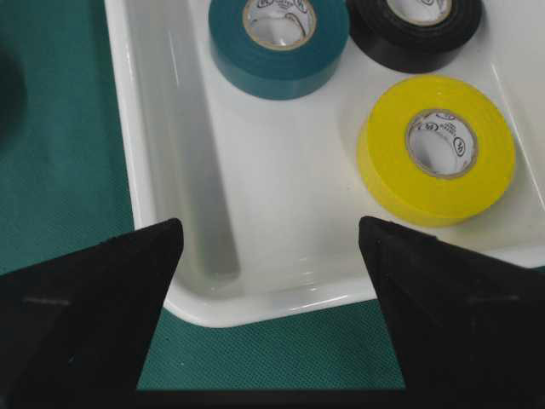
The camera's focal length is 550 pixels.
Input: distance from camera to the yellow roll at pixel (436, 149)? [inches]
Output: 11.2 in
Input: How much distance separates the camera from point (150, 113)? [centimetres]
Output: 24.5 cm
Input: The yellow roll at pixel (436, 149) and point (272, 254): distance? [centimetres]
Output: 10.1 cm
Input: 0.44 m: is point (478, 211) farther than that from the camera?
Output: no
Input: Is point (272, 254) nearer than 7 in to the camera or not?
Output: no
